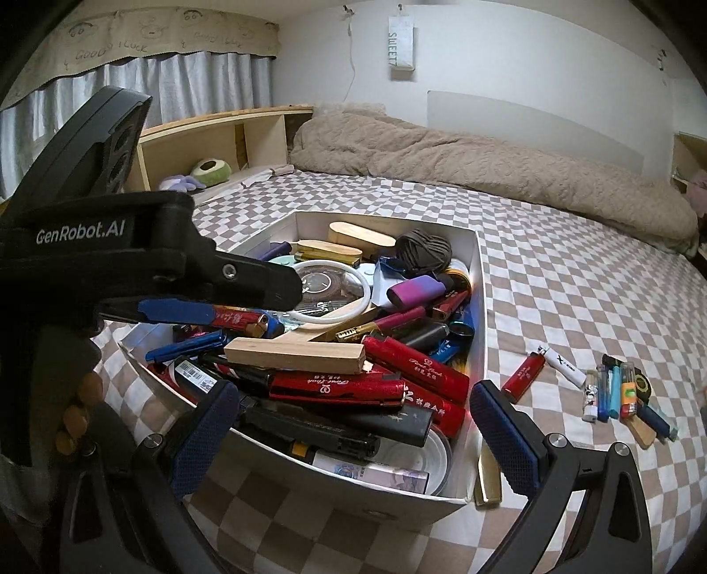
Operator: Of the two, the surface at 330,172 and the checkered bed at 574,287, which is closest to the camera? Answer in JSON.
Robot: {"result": "checkered bed at 574,287"}
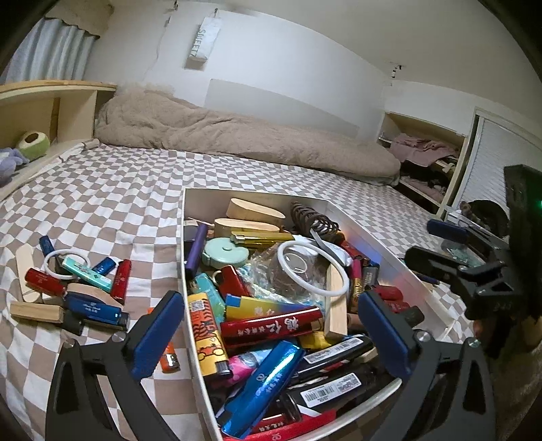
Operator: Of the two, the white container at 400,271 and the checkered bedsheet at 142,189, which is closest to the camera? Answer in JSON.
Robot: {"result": "white container"}
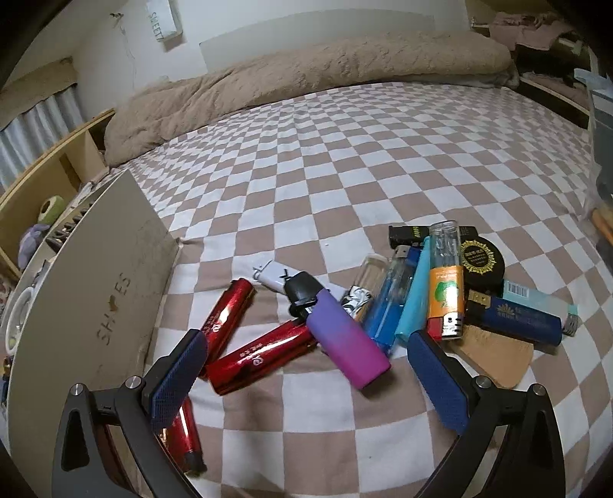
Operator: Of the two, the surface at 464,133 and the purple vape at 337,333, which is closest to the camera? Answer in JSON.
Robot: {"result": "purple vape at 337,333"}
